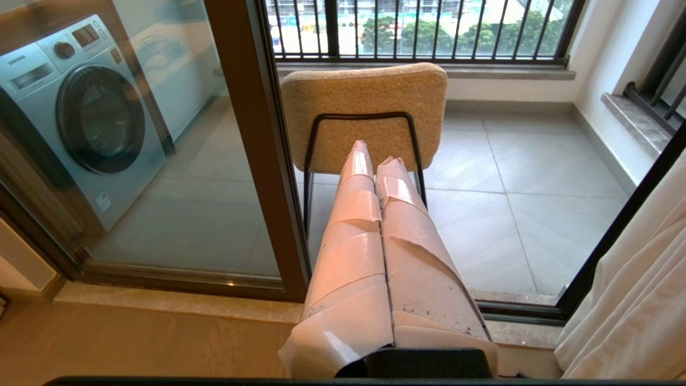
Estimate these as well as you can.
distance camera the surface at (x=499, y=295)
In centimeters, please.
141.1 cm.
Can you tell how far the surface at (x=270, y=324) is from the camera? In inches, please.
52.7 in.
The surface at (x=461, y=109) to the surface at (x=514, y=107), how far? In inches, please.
14.1 in.
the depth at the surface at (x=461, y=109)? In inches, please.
95.2 in.
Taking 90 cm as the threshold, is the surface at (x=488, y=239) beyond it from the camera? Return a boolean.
True
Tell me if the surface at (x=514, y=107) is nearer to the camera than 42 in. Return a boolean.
False
